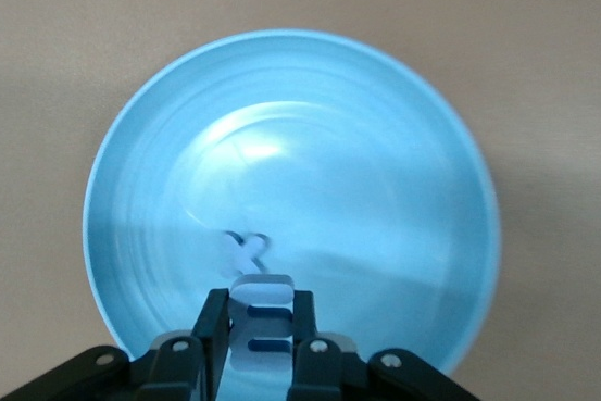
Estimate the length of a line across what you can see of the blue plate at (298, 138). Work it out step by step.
Real size ~ 19.5 cm
Edge pixels: (88, 187), (495, 206)
Size in the image = sqrt((495 - 88)**2 + (206 - 187)**2) = 407 px
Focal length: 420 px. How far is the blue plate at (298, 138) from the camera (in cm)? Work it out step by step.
Distance = focal length * real size / size in the image = 420 * 19.5 / 407 = 20.1 cm
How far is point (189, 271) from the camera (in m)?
0.226
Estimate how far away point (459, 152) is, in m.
0.194
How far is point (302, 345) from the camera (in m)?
0.119
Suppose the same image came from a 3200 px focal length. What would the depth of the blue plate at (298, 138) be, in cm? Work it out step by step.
Distance = focal length * real size / size in the image = 3200 * 19.5 / 407 = 153.3 cm
